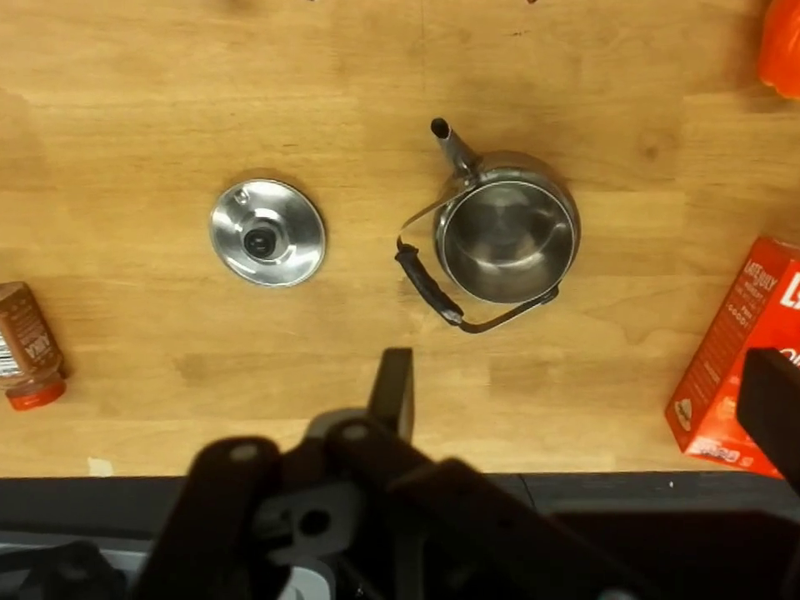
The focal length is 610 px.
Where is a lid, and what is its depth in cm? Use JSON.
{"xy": [291, 220], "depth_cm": 50.2}
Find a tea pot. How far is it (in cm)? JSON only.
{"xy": [512, 242], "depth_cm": 52.4}
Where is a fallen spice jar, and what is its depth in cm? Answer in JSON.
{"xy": [8, 342], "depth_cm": 51.2}
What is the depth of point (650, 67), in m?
0.467
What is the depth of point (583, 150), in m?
0.493
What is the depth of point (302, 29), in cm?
45.1
